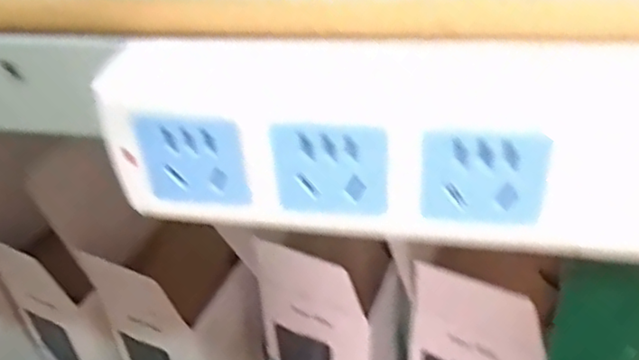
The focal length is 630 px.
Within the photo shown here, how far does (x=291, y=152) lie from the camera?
0.585 feet

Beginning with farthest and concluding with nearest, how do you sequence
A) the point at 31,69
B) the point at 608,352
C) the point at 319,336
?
the point at 608,352, the point at 319,336, the point at 31,69

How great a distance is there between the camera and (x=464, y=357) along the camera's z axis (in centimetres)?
58.7

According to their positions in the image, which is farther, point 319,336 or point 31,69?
point 319,336

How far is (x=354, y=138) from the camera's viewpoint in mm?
169

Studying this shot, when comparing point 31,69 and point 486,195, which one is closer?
point 486,195

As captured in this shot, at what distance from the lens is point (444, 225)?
0.18 meters

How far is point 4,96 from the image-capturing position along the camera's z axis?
22.6cm

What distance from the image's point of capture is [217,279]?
0.63 m

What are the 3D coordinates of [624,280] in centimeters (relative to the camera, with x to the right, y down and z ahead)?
(52.2, 17.1, 111.9)

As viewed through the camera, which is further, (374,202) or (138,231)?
(138,231)

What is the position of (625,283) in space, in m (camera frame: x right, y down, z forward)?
(0.524, 0.176, 1.116)

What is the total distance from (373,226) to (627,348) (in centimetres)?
109.6

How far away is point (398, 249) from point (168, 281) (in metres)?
0.25

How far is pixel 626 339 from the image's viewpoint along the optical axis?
3.641ft

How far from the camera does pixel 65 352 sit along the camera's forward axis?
718mm

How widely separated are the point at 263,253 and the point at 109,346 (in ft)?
0.73

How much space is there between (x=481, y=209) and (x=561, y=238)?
2.3 centimetres

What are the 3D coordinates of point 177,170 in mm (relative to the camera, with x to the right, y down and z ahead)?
(-44, -3, 191)

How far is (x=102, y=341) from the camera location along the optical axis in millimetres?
643

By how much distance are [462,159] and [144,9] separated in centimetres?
10.7

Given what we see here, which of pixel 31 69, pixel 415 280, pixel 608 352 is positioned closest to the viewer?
pixel 31 69

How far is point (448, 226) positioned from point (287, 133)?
0.05 meters
